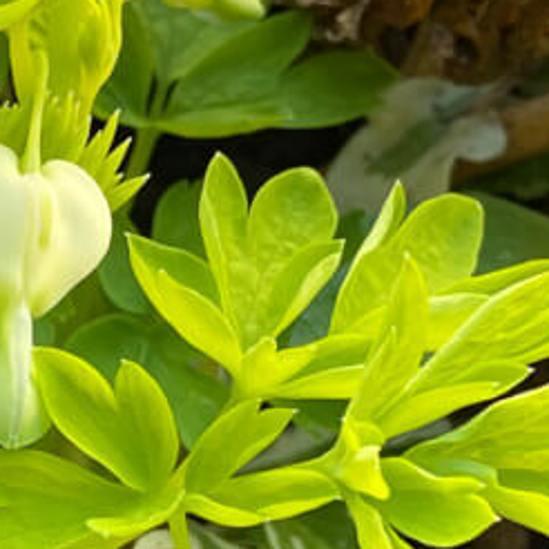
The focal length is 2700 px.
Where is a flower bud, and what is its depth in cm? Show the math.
Pixel: (16, 264)
Opposite edges: (12, 445), (16, 155)
Size in the image = √((16 - 12)² + (445 - 155)²) = 290 px
Actual size ≈ 2.8 cm
Distance from the camera = focal length · actual size / size in the image = 2700 · 2.8 / 290 = 26.1 cm
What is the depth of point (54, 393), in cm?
25.8
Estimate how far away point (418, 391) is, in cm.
26.3
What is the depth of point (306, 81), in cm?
34.2
